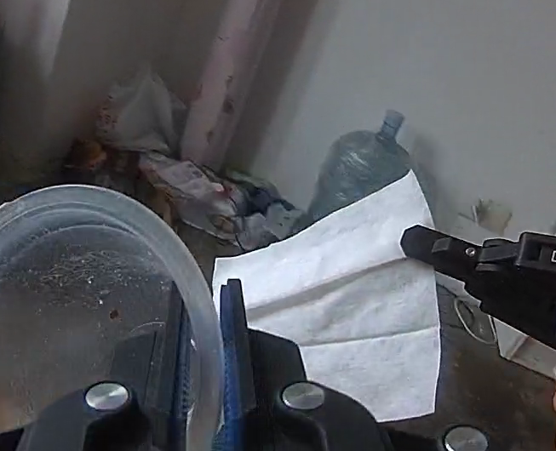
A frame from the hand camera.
For this image, determine the depth of the surface at [544, 71].
Answer: 1.48 metres
Depth of the surface at [291, 59] from the viewer?
Answer: 1.64 metres
Check: the surface at [159, 435] nearer than 0.04 metres to camera? Reply YES or NO.
Answer: NO
